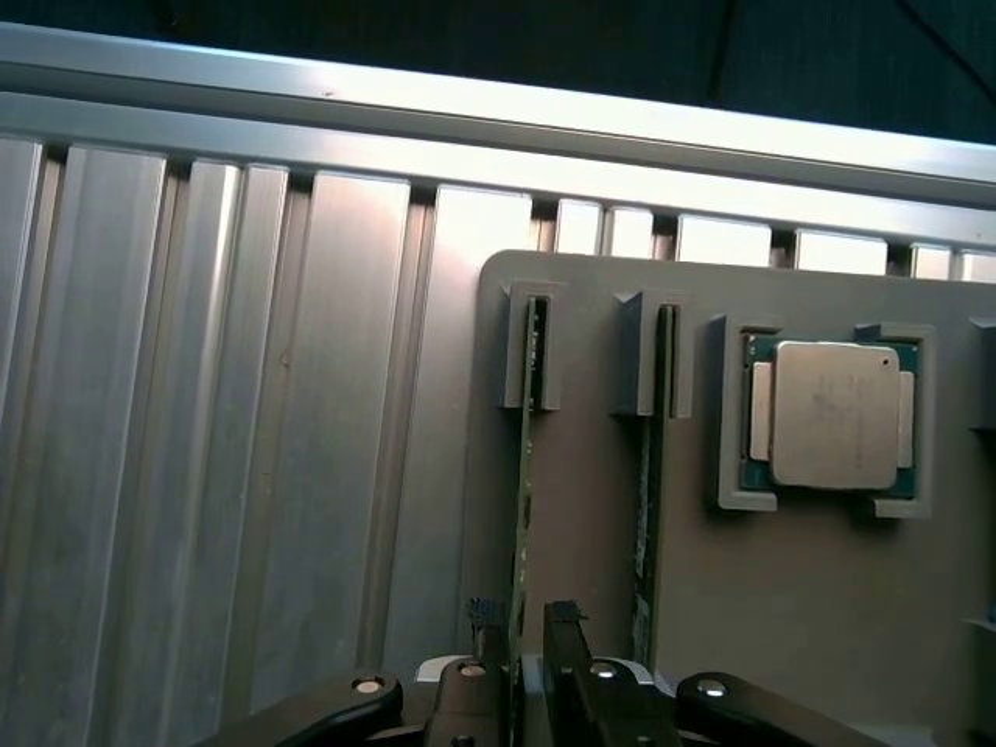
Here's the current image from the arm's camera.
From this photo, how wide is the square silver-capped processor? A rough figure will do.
Maybe 4 cm.

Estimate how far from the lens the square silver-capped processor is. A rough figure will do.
18 cm, roughly.

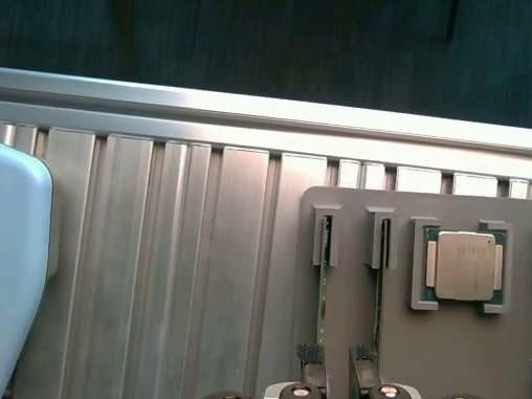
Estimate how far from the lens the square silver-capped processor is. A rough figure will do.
26 cm, roughly.

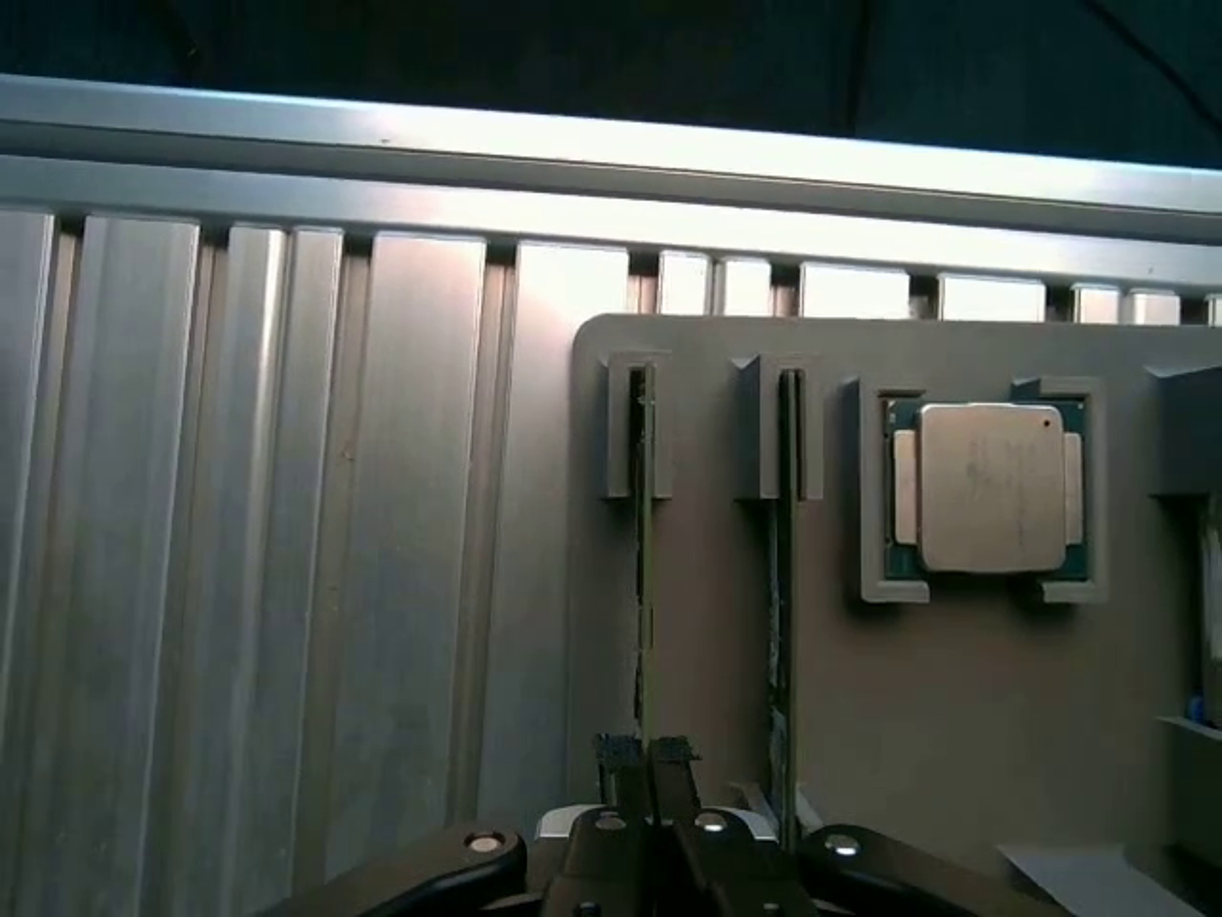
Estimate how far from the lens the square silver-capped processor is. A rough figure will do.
19 cm, roughly.

